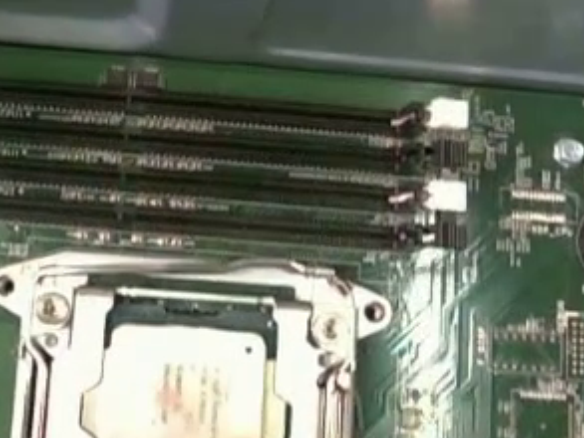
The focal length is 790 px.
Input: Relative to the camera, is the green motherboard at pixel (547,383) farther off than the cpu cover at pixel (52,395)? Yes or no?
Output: yes
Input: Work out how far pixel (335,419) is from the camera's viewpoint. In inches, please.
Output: 7.9 inches
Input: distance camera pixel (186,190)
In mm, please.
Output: 202 millimeters
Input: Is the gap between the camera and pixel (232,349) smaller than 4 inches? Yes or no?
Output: no
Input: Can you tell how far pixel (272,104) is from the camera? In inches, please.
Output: 8.2 inches
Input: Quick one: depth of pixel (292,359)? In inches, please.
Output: 7.8 inches
